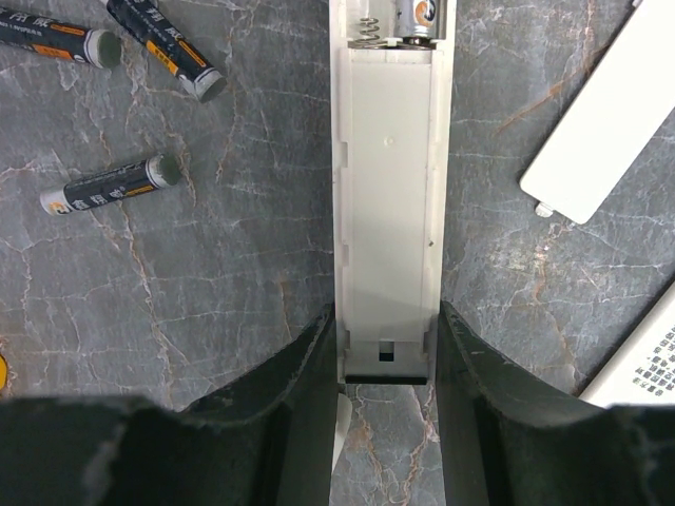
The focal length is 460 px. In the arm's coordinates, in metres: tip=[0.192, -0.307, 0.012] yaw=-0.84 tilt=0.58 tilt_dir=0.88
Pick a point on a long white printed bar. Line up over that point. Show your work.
Long white printed bar: at (673, 37)
Spot straight below the gripper: (387, 311)
Error right in the image ≈ 0.076 m
Error up in the image ≈ 0.081 m
Image right, in the arm's axes = (cos(yaw), sin(yaw)) = (cos(-0.84), sin(-0.84)) = (0.667, -0.745)
Image up, in the arm's axes = (-sin(yaw), cos(yaw)) = (0.745, 0.667)
Move = error right × image right + error up × image up = 0.076 × (0.667, -0.745) + 0.081 × (0.745, 0.667) = (0.111, -0.003) m
Goal = tip + move = (0.192, -0.307) + (0.111, -0.003) = (0.303, -0.310) m
Length of the move = √(0.111² + (-0.003)²) = 0.111 m
Already lined up (within 0.02 m)? 0.111 ≥ 0.02, so no
